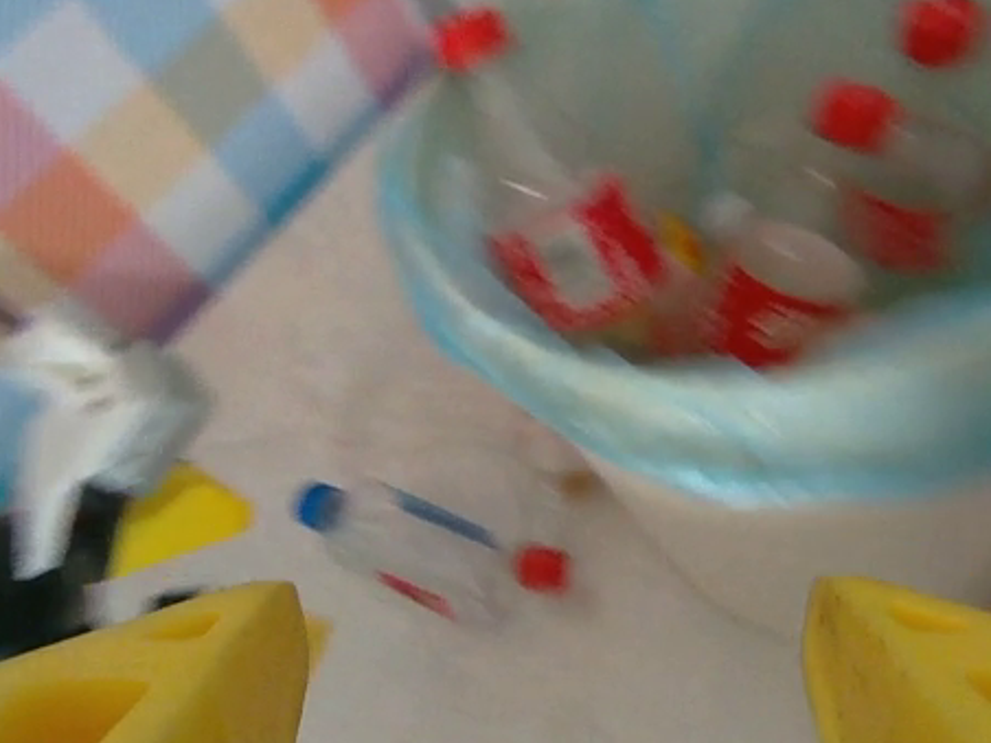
Operator: Does the direction the gripper faces take it within 0.7 in of the red cap at pixel (472, 33)? Yes or no?
Robot: no
Operator: With 25 in more along my pointing direction, would I still be short of the red cap at pixel (472, 33)? Yes or no?
Robot: no
